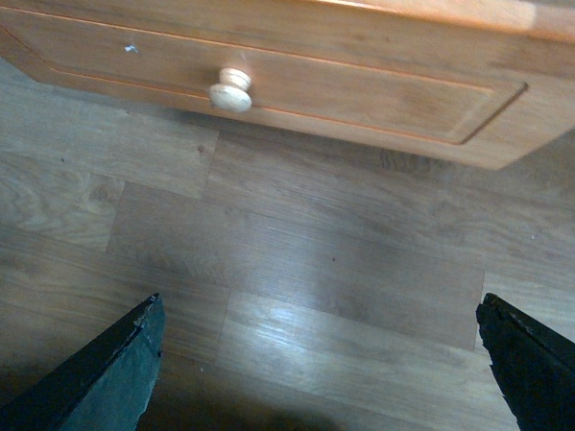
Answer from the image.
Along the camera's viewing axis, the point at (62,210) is 55.8 centimeters out.
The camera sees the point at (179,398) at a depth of 50.9 centimeters.
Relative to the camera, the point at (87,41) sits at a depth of 22.0 centimeters.
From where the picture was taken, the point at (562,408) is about 7.4 centimeters away.
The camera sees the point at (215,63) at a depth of 21.3 centimeters.
